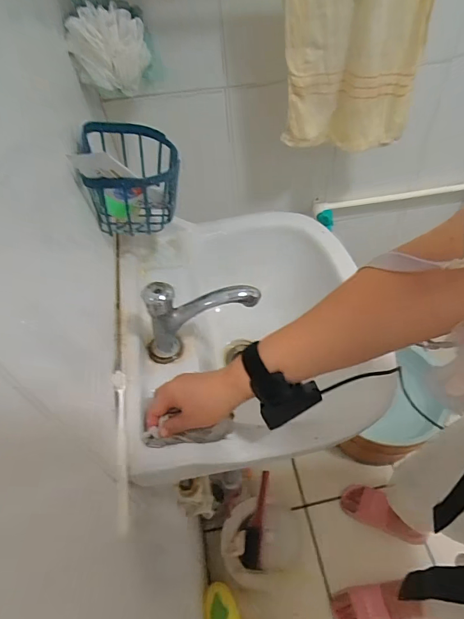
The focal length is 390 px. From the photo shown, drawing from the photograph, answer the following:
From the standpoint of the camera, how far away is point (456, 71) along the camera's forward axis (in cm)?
86.9

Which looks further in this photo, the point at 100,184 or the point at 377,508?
the point at 377,508

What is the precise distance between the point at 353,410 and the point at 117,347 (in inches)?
12.93

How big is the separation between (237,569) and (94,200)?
93.3 cm

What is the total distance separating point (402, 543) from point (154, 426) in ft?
3.283

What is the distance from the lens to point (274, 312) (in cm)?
73.1

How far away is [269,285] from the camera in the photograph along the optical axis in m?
0.721

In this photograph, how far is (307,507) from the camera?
1151mm

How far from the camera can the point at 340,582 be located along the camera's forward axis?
1.032 metres

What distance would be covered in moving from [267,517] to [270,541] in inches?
2.21

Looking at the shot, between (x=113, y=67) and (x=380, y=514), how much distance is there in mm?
1246

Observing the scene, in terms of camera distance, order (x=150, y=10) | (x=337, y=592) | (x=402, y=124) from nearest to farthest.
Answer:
(x=150, y=10), (x=402, y=124), (x=337, y=592)

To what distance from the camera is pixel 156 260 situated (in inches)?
27.97

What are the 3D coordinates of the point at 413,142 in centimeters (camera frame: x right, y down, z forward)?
(48.0, -44.0, 99.7)

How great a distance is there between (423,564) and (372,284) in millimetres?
1094

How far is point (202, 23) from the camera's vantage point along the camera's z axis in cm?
67.8

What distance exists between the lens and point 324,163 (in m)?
1.024

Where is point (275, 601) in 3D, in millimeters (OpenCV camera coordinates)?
(120, 778, 1040)

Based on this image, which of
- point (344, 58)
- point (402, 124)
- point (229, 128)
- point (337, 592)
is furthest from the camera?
point (337, 592)

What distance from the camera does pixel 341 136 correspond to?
79.8 centimetres

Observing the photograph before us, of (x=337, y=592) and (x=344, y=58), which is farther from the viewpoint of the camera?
(x=337, y=592)

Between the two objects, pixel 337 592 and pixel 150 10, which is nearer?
pixel 150 10

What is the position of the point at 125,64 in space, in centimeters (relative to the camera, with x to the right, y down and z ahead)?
(-15.8, -37.0, 60.6)
